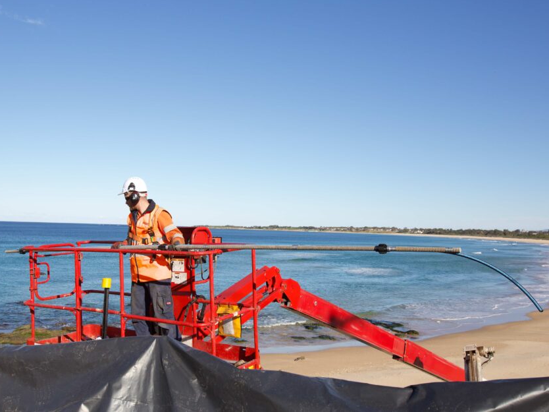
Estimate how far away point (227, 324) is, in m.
5.31
